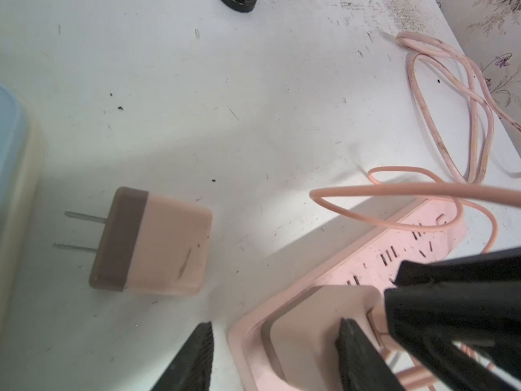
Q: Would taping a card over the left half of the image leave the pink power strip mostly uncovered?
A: Yes.
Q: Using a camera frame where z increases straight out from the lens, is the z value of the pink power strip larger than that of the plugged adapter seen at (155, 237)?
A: Yes.
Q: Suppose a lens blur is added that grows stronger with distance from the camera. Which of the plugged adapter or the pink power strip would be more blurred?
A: The pink power strip.
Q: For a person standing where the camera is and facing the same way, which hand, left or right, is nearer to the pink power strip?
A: Right.
